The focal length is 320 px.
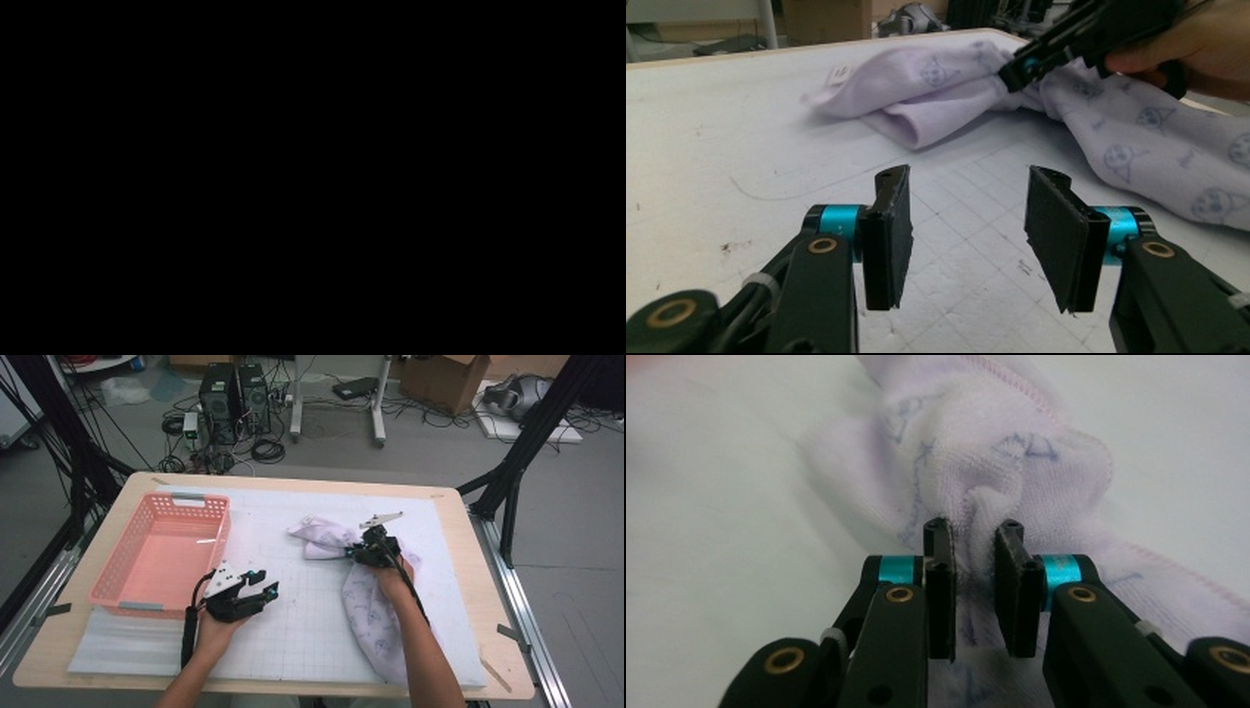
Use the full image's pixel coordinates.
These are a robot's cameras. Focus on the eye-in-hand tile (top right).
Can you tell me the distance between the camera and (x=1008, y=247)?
172 millimetres

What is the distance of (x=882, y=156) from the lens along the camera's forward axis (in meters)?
0.222

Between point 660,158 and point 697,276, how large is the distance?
101 millimetres

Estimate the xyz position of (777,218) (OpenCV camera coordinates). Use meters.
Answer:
(-0.084, 0.023, 0.167)

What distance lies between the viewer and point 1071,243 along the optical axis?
0.074 m

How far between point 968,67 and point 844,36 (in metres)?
2.150

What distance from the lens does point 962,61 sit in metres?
0.258

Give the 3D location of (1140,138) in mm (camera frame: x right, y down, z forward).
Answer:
(142, -25, 222)

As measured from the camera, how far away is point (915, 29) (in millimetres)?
2320

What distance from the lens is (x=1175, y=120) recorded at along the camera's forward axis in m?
0.215

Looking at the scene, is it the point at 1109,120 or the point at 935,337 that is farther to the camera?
the point at 1109,120

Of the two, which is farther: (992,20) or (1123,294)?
(992,20)

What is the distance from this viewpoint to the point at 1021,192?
21.2 centimetres

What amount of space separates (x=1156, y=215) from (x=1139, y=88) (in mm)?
92

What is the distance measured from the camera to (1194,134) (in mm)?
208

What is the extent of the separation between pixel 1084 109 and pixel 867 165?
17.0cm

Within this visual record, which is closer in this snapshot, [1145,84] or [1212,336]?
[1212,336]
